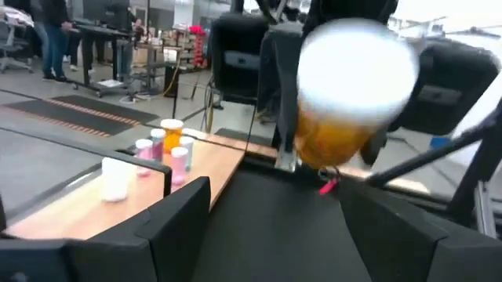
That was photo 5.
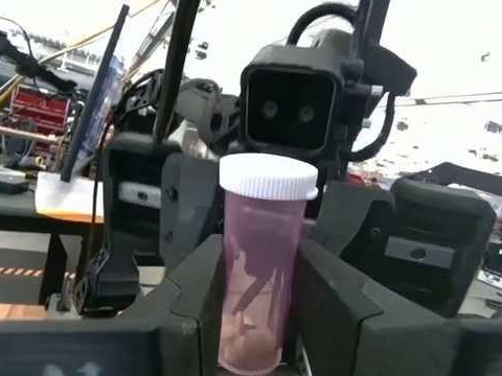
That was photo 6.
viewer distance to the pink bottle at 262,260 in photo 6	8.7 centimetres.
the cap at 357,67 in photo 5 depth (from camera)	9.7 centimetres.
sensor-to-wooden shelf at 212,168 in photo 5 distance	52.2 centimetres.
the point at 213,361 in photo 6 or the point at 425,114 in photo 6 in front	The point at 213,361 in photo 6.
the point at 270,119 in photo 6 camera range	17.4 centimetres.
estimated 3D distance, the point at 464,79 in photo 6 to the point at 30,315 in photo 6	422.5 centimetres.
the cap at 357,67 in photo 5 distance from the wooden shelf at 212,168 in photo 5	45.0 centimetres.
